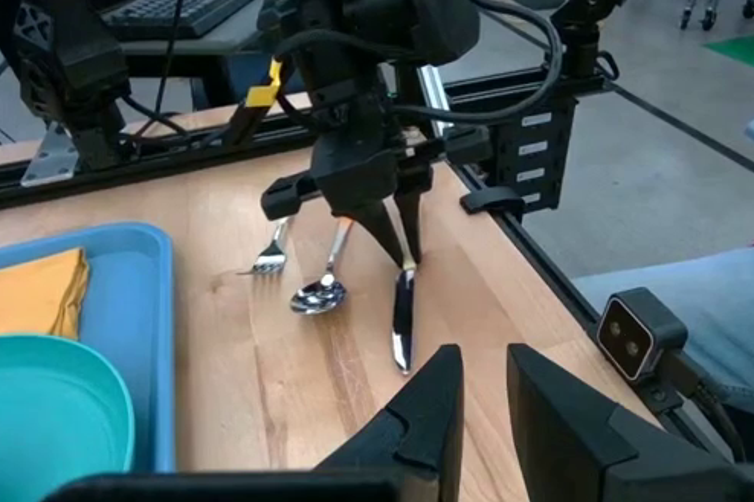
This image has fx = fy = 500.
Looking from the camera, where would a wedge on the black frame rail located at (548,275) stop it from drifting sideways into the fork located at (270,255), left or right?
Answer:
left
Working right-to-left across the frame, which of the black frame rail located at (548,275) and the fork located at (270,255) gets handled last, the fork located at (270,255) or the black frame rail located at (548,275)?
Answer:
the fork
